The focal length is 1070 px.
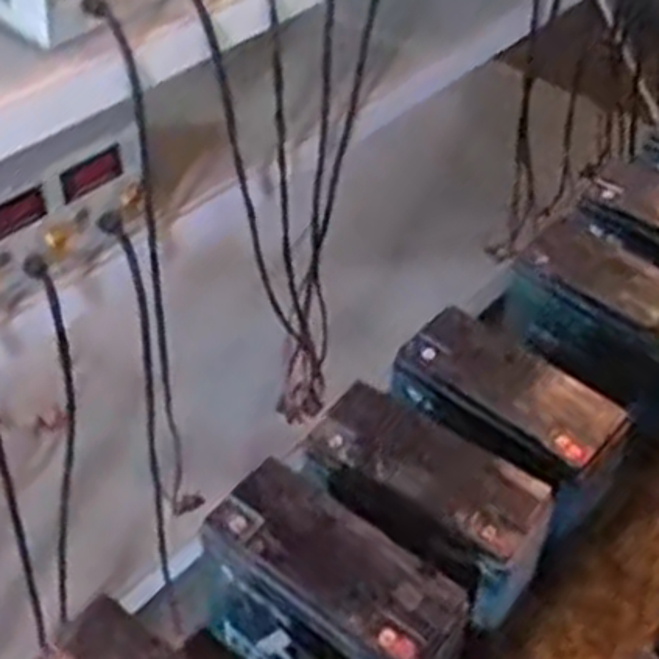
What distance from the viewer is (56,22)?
3.309 ft

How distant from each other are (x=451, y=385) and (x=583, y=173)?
48.81 inches

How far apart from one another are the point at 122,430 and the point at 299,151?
42.3 cm

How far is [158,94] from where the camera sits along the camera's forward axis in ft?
3.804

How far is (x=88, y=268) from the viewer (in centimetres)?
116.2

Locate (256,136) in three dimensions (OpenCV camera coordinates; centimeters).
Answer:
(-8.7, -22.9, 125.6)

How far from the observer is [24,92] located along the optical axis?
102.4 cm

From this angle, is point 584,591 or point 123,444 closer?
point 584,591

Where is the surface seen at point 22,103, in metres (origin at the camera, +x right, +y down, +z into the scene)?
(-0.300, -0.220, 1.026)

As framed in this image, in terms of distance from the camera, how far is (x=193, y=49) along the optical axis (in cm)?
109.3

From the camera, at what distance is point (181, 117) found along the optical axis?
118.7cm

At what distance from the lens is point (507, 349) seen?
863 millimetres

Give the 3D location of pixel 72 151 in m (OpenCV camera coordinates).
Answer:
(-0.261, -0.180, 1.073)

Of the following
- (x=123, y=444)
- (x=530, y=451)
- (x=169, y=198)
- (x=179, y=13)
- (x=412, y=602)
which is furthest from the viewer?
(x=123, y=444)

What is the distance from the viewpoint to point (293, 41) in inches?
46.96

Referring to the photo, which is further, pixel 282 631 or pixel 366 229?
pixel 366 229

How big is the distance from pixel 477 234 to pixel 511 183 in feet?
0.352

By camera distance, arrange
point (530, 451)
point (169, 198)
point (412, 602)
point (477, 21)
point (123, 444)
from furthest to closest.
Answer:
point (477, 21) → point (123, 444) → point (169, 198) → point (530, 451) → point (412, 602)

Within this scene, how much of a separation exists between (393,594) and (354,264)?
1.135 metres

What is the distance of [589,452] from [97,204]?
585 mm

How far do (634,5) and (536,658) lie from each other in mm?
1376

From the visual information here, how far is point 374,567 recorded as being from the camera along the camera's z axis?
2.409 feet

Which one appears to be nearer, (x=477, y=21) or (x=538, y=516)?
(x=538, y=516)
